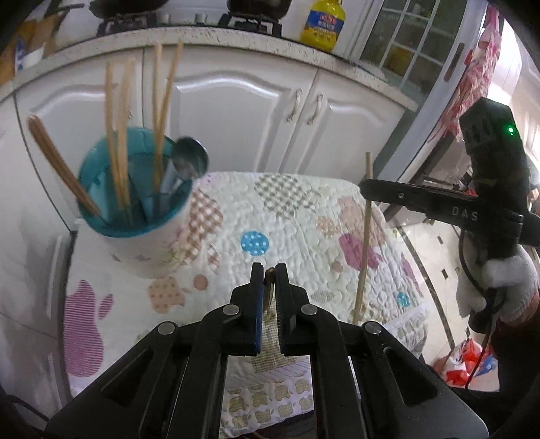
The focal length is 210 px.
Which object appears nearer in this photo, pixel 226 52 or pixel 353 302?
pixel 353 302

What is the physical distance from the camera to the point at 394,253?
35.4 centimetres

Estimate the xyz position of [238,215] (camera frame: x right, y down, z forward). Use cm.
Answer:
(-4.4, -0.8, 32.2)

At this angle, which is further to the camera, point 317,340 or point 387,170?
point 387,170

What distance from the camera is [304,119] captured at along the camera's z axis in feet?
1.877

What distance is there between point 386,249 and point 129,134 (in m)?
0.450

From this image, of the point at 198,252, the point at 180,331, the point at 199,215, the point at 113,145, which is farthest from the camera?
the point at 199,215

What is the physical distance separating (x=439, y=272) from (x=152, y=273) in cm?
176.1

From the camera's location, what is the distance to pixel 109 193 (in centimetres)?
17.7

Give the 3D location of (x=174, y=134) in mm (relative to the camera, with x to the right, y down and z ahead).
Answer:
(-252, -235, 492)

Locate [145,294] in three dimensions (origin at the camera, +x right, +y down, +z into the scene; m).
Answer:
(-0.147, 0.089, 0.208)

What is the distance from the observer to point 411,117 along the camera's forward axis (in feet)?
2.000

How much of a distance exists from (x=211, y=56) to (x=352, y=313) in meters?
0.572

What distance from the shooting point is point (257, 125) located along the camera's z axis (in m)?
0.550

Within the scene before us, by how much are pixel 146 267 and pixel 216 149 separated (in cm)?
46.5

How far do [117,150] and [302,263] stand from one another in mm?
281

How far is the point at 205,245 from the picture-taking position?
0.275m

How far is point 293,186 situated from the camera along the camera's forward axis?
39.6 centimetres

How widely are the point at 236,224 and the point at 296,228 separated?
0.096 meters

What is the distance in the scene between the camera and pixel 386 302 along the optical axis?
0.284 m

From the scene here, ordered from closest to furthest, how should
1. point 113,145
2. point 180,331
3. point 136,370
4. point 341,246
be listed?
point 136,370, point 180,331, point 113,145, point 341,246

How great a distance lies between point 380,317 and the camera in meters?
0.264

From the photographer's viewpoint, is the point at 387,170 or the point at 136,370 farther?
the point at 387,170
